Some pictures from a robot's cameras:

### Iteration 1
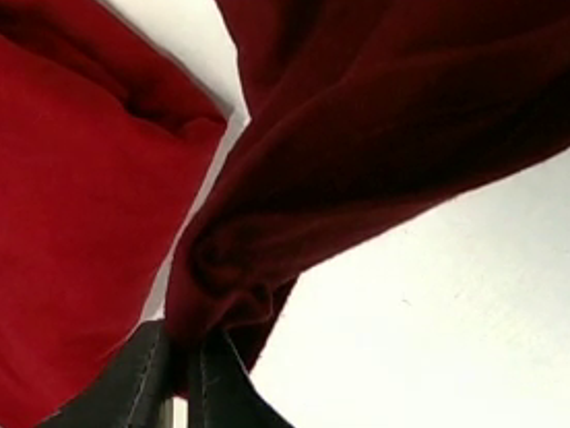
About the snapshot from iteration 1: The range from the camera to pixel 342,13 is 7.7 inches.

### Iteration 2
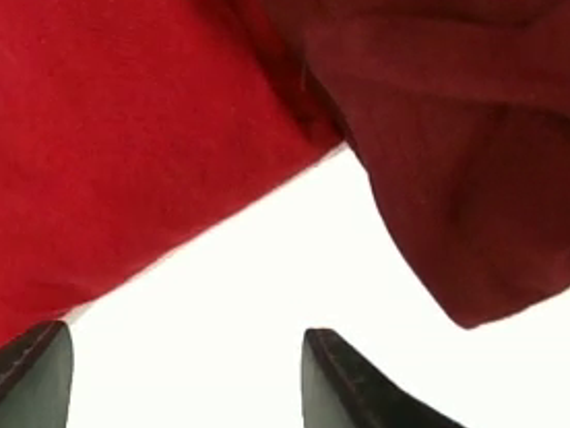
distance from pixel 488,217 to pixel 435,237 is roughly 0.7 inches
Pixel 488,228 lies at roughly 9.1 inches from the camera.
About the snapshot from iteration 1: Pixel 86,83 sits 10.2 inches from the camera.
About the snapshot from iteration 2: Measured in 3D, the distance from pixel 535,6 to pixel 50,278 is 7.3 inches.
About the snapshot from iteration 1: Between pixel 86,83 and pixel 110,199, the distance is 1.6 inches.
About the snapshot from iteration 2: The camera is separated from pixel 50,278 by 11.5 inches.
